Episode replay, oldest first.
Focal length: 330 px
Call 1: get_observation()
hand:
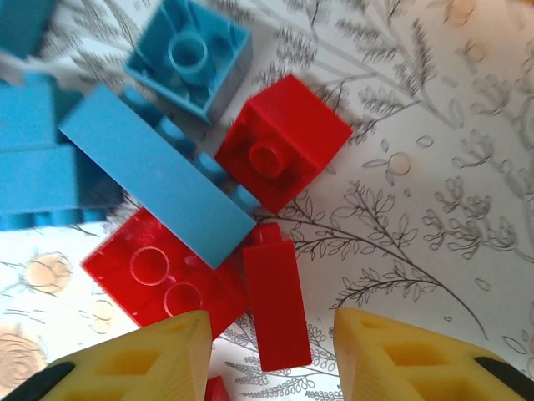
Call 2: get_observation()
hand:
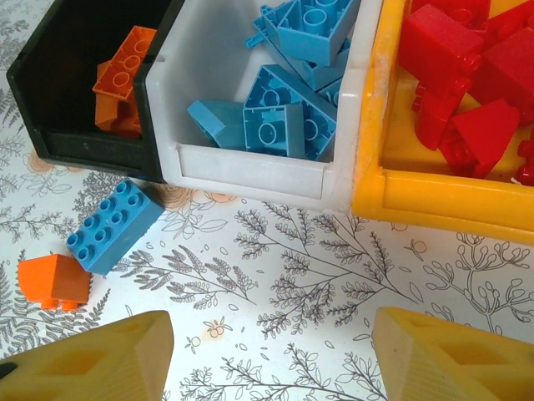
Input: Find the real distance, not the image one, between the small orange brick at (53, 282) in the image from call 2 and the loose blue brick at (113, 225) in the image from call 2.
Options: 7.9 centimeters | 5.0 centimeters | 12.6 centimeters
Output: 5.0 centimeters
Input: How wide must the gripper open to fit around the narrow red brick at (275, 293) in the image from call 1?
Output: 1.5 centimeters.
